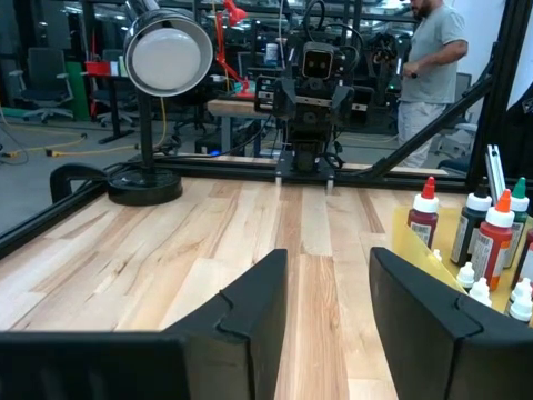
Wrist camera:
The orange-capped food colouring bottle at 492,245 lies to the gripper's right.
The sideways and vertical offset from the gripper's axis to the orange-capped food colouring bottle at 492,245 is 21 cm to the right and 13 cm down.
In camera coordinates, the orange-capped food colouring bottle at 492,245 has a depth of 41 cm.
